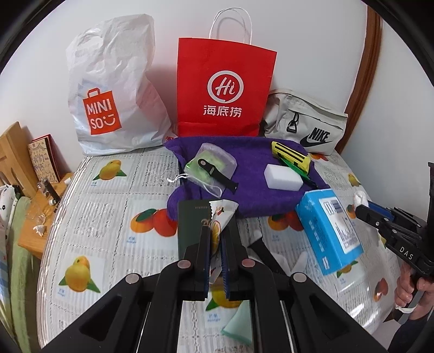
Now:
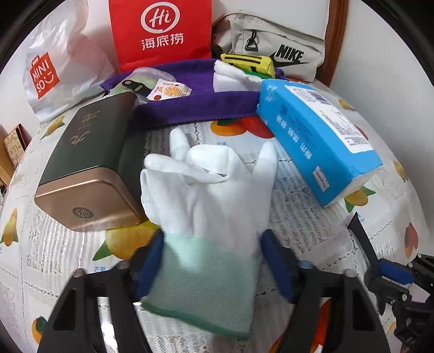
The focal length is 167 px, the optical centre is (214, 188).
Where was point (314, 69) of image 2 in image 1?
[334, 145]
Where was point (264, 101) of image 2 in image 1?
[303, 207]
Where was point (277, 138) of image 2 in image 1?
[305, 231]
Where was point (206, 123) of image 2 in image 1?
[265, 217]
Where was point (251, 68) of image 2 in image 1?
[294, 163]
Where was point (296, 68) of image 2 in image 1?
[321, 147]
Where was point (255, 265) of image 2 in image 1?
hidden
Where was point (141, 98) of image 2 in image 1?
[215, 183]
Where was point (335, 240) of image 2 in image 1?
[327, 293]
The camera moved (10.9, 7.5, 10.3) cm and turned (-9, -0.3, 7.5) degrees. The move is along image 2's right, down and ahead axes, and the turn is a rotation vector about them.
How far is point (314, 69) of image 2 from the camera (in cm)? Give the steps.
In image 1: (334, 145)
Lens distortion: too large to triangulate
Depth ~ 33.6 cm
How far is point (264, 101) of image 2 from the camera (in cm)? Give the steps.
In image 1: (303, 207)
Lens distortion: too large to triangulate
Depth ~ 18.0 cm
